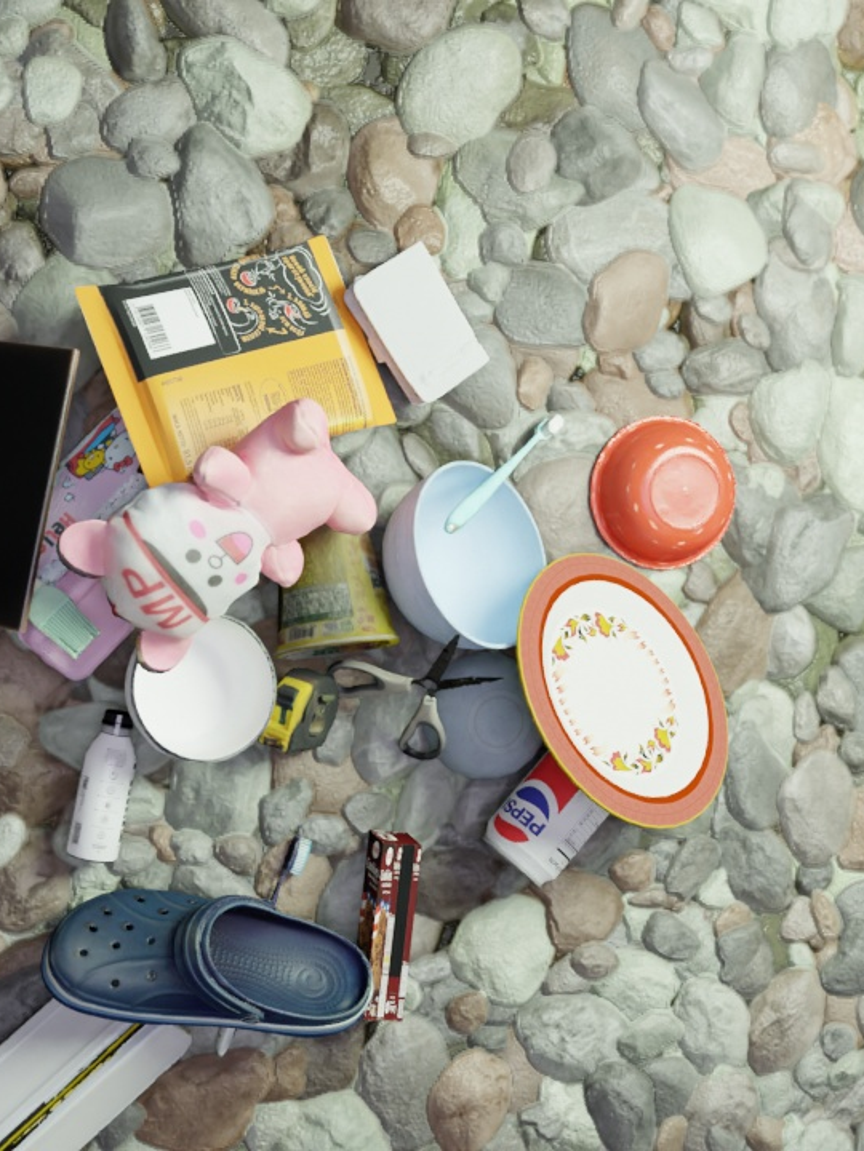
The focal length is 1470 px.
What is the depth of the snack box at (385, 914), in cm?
117.9
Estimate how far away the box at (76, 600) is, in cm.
113.3
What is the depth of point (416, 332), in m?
1.159
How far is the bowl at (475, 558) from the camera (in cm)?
115.3
